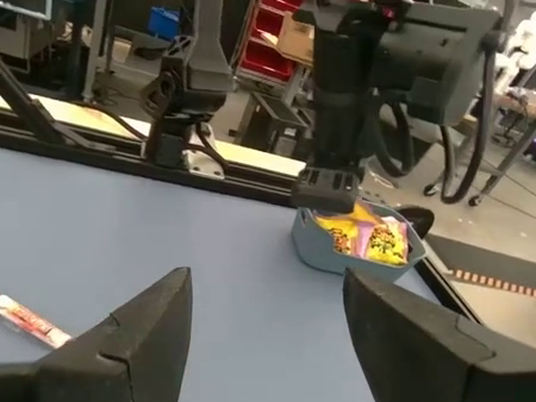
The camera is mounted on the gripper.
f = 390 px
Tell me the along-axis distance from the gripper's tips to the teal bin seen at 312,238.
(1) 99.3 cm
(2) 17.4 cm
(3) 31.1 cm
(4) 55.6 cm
(3)
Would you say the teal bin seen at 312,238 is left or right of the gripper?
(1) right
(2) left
(1)
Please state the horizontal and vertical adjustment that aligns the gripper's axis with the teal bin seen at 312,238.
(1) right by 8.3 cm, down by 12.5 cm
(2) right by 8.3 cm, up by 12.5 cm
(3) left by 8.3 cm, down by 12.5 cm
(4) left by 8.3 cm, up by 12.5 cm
(1)
